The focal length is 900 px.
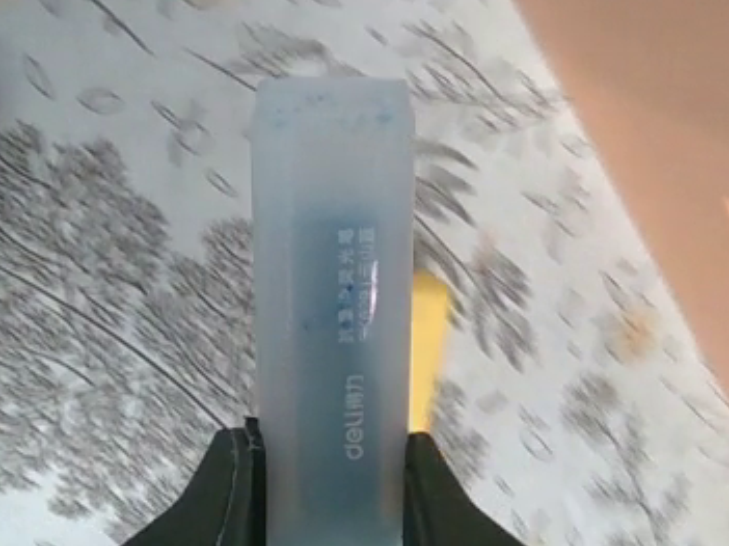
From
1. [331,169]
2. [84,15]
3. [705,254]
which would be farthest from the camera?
[705,254]

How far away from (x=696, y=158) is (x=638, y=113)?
0.02m

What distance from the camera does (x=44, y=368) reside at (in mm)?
186

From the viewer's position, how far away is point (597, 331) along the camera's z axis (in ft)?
0.79

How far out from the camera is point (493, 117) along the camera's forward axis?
21.2 centimetres

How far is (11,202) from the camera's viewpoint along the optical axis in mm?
177

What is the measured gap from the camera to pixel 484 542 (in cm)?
9.2

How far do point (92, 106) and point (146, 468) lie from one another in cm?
8.0

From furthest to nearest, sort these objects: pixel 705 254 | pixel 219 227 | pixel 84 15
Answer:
pixel 705 254
pixel 219 227
pixel 84 15

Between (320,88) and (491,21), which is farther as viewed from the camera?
(491,21)

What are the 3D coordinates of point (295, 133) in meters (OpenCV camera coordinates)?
(-0.009, -0.019, 0.123)

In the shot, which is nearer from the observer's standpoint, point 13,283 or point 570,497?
point 13,283

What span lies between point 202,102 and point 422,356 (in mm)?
72

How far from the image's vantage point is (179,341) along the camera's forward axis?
196mm

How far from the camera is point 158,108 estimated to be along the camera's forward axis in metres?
0.18

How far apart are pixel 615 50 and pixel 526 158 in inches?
1.51

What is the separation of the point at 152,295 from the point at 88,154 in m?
0.03

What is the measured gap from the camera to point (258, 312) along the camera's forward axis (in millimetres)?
132

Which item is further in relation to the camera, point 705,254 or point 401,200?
point 705,254

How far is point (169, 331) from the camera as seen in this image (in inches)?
7.67

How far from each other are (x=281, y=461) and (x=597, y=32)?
0.371 ft

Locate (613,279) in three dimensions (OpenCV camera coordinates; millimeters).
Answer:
(66, 2, 237)

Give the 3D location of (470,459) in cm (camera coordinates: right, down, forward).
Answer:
(2.8, 4.9, 23.4)
